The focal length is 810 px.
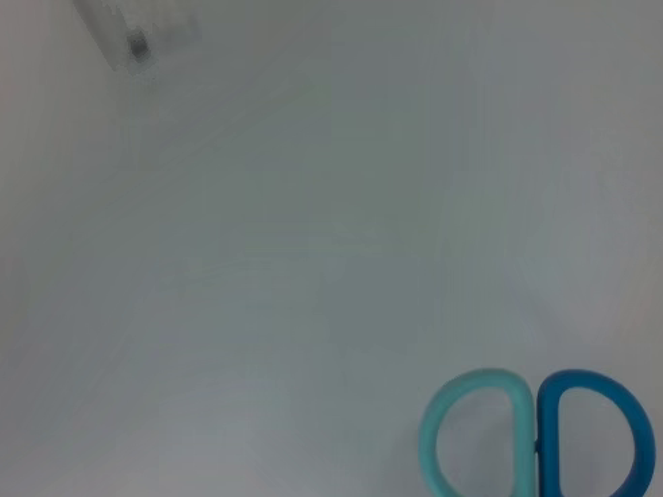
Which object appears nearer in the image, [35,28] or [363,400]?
[363,400]

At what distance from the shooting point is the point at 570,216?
0.242 meters

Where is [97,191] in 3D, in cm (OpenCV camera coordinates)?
(-7.3, -1.8, 25.7)

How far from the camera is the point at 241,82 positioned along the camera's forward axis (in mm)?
261

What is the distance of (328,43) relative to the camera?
0.262 meters

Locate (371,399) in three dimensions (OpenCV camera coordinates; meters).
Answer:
(0.011, 0.043, 0.235)

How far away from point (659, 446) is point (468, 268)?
0.071 m

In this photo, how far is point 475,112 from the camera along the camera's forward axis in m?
0.252

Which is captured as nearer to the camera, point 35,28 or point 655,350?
point 655,350

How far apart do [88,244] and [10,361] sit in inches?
1.62

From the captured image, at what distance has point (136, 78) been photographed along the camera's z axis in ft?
0.869

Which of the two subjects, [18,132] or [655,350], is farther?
[18,132]

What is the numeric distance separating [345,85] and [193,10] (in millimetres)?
57

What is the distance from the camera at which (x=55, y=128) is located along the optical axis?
26.4 cm

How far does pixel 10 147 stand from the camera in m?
0.263

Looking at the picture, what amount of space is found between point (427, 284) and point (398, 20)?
87 mm

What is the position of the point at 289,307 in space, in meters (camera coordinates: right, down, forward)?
(-0.013, 0.018, 0.243)

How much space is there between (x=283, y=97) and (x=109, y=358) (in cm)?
9.6

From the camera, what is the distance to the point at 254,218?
251 millimetres

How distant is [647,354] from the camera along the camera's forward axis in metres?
0.231

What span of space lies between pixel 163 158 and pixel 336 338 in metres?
0.079
